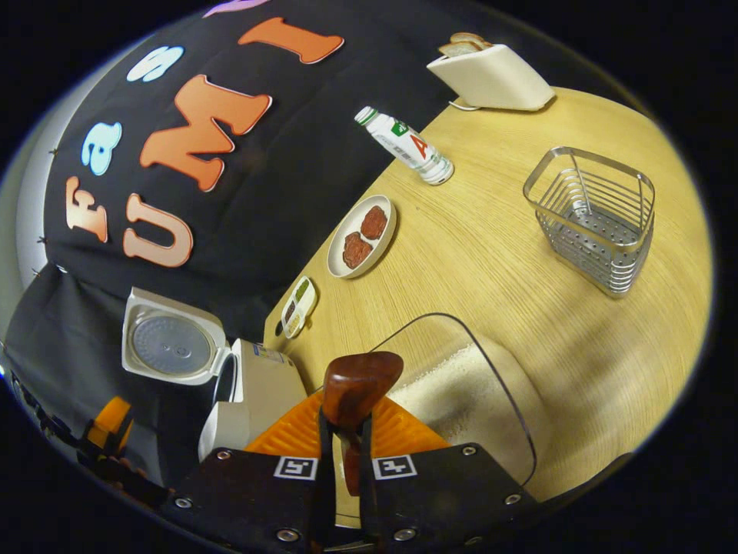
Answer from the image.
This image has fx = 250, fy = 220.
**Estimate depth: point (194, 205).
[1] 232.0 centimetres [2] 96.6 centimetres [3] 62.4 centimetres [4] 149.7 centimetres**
[3] 62.4 centimetres

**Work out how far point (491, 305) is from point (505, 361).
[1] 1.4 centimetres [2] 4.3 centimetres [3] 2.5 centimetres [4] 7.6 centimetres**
[4] 7.6 centimetres

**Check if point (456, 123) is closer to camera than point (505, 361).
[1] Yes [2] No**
[2] No

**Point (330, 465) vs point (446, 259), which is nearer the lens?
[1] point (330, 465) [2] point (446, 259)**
[1] point (330, 465)

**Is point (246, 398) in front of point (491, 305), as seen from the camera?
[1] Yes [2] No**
[2] No

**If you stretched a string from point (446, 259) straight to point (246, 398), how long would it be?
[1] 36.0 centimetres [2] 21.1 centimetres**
[1] 36.0 centimetres

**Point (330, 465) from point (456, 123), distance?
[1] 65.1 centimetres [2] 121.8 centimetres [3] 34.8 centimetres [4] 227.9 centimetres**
[1] 65.1 centimetres

